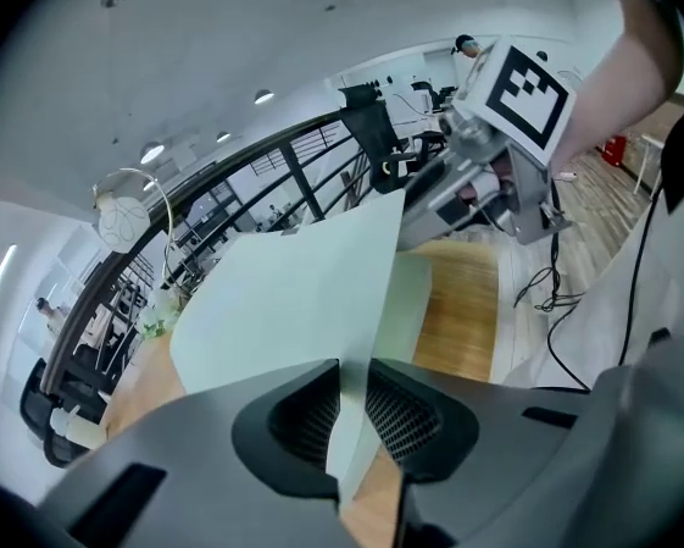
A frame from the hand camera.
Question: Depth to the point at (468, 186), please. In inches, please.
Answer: 4.2 in

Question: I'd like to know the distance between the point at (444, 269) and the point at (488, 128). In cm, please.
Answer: 16.9 cm

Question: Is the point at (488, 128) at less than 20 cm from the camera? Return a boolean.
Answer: true

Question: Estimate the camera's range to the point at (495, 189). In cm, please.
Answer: 10.2 cm

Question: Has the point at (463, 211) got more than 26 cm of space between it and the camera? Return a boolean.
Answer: false

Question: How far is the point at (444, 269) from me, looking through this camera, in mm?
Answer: 218 mm

